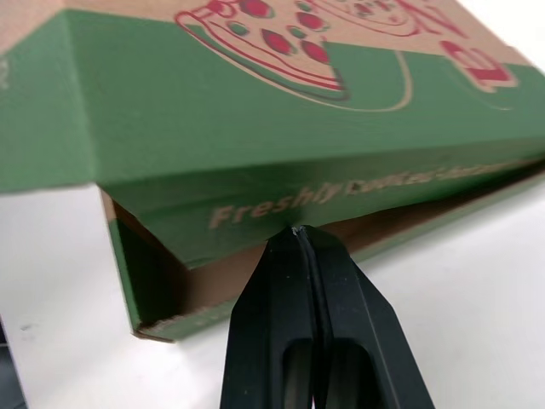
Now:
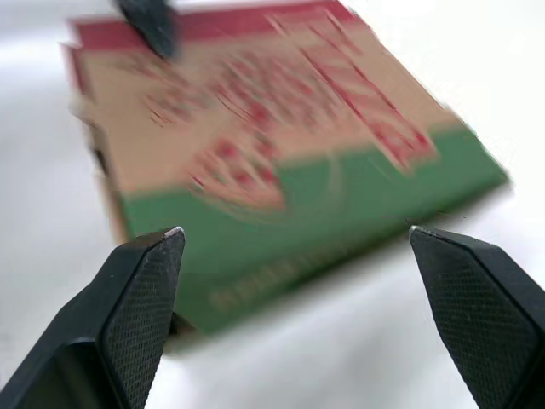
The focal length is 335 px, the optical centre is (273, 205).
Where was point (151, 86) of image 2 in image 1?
out of view
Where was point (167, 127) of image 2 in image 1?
out of view
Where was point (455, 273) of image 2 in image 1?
on the gripper
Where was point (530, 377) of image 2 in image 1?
on the gripper
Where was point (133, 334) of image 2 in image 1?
on the gripper
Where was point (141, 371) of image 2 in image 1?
on the gripper
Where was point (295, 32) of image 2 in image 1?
out of view
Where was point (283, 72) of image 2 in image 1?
out of view
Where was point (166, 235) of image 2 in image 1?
on the gripper
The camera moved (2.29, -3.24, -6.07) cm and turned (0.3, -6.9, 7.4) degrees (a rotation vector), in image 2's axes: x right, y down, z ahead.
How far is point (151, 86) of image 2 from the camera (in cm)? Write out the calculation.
Same point in image 1: out of view, so can't triangulate
Depth by eye ≈ 18.1 cm
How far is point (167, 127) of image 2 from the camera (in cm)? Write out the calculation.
Same point in image 1: out of view, so can't triangulate
Depth by eye ≈ 16.5 cm
